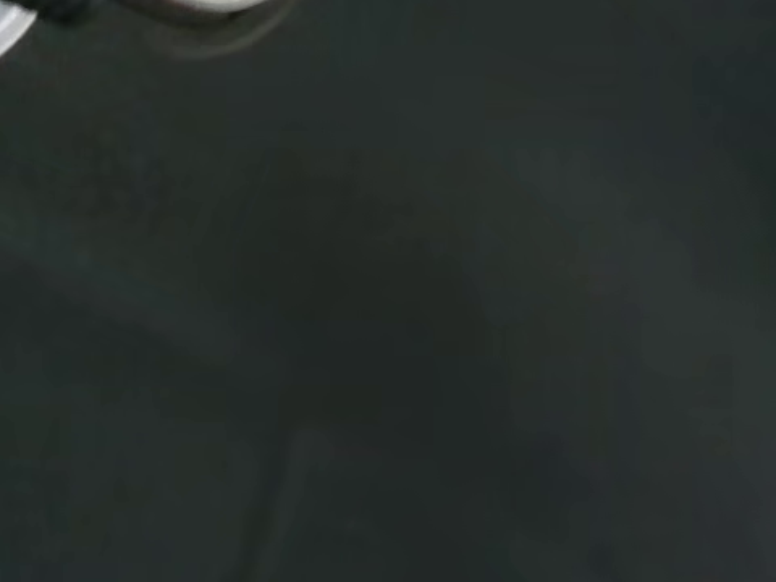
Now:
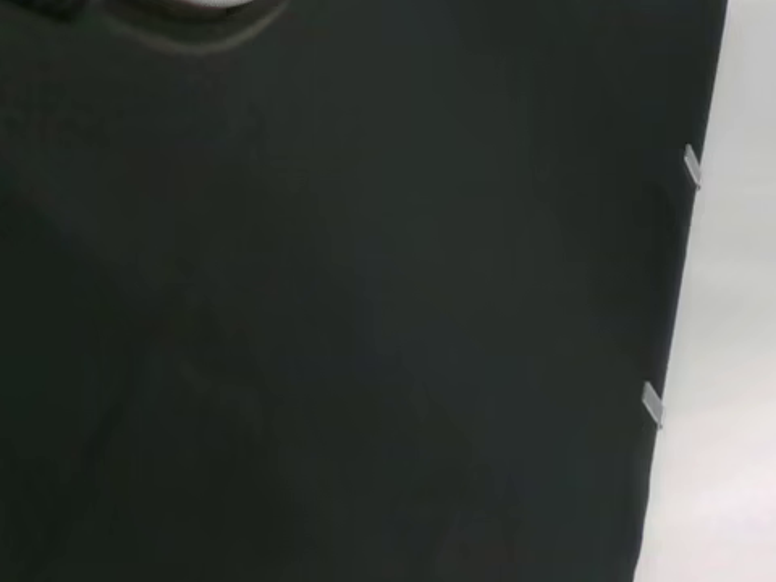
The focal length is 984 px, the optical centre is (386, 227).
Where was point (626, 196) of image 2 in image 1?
[755, 163]
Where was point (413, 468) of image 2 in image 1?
[588, 487]
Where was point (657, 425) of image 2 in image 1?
out of view
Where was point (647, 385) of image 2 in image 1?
out of view
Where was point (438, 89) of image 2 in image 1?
[516, 117]
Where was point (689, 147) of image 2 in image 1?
out of view
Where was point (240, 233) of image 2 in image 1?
[349, 305]
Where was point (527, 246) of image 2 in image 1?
[655, 241]
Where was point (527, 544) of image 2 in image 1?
[739, 538]
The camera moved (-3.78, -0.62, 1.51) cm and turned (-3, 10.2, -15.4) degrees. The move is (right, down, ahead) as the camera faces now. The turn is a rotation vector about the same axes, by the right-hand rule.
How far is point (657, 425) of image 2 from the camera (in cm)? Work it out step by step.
In image 1: out of view, so can't triangulate
Depth by eye ~ 82.2 cm
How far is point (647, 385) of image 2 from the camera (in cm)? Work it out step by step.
In image 1: out of view, so can't triangulate
Depth by eye ~ 81.2 cm
